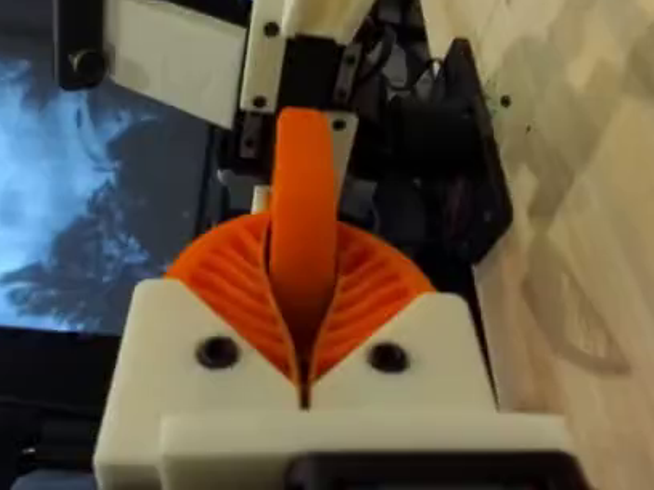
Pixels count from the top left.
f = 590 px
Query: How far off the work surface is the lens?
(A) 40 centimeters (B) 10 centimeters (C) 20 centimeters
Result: (C)
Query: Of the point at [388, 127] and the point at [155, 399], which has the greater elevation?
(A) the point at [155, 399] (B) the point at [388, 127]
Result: (A)
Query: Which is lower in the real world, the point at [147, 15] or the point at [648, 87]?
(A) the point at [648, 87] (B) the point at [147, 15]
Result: (A)
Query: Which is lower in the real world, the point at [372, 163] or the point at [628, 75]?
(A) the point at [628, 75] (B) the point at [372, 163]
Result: (A)
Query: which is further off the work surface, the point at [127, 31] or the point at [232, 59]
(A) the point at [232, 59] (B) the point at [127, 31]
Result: (B)
